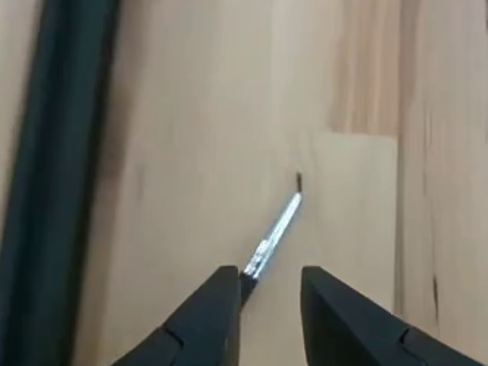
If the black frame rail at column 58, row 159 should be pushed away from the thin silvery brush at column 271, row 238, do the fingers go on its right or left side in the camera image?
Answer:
right
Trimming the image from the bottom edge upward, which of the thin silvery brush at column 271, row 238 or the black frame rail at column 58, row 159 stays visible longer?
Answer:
the black frame rail
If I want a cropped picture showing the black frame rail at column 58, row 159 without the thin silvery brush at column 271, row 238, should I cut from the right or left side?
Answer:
right
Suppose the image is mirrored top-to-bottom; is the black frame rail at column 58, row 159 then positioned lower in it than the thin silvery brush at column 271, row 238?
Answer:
yes
